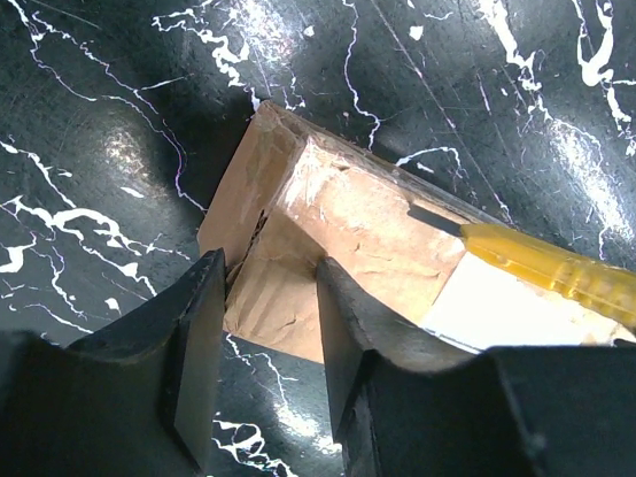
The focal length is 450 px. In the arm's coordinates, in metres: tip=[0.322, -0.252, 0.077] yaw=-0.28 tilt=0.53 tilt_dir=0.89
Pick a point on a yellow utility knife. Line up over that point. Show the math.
Yellow utility knife: pixel (611, 290)
Spot straight below the gripper: (273, 263)
Gap right in the picture ≈ 0.063 m
Gap up in the picture ≈ 0.021 m (measured parallel to the ground, though from here the point appears below the landing spot)
Picture right, in the arm's axes = (cos(yaw), sin(yaw)) = (cos(-0.28), sin(-0.28)) = (0.961, -0.276)
Picture up, in the arm's axes = (-sin(yaw), cos(yaw)) = (0.276, 0.961)
Move = gap right × picture right + gap up × picture up = 0.063 × (0.961, -0.276) + 0.021 × (0.276, 0.961) = (0.066, 0.003) m
Goal = tip + move = (0.322, -0.252) + (0.066, 0.003) = (0.388, -0.249) m
Distance to move = √(0.066² + 0.003²) = 0.066 m
Already lined up (within 0.02 m)? 0.066 ≥ 0.02, so no
